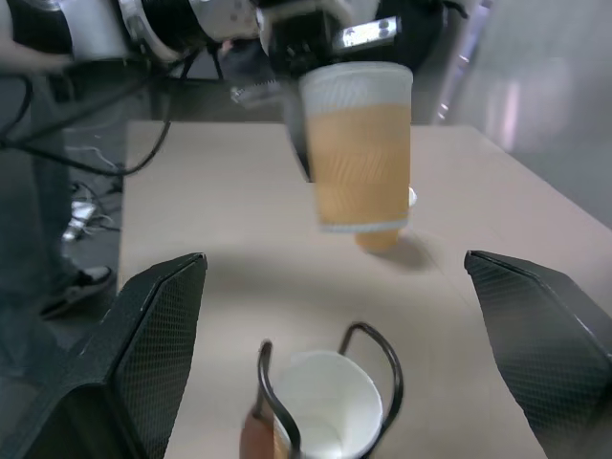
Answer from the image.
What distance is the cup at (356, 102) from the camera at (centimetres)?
18.9 cm.
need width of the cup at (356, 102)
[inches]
2.2 in.
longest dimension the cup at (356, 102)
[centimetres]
8.7 cm.
